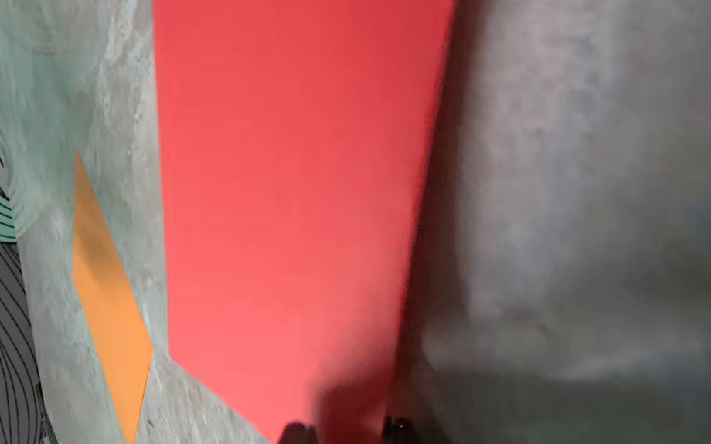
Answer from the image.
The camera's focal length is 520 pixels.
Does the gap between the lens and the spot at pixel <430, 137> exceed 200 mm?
Nope
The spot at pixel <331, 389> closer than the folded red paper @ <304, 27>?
Nope
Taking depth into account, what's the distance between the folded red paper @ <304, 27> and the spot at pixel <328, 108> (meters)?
Approximately 0.013 m
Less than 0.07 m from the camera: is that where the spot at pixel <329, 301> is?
Nope
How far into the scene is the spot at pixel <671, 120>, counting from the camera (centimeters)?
Approximately 5.2 cm
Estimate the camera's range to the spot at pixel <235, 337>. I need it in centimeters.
Approximately 13.4 cm
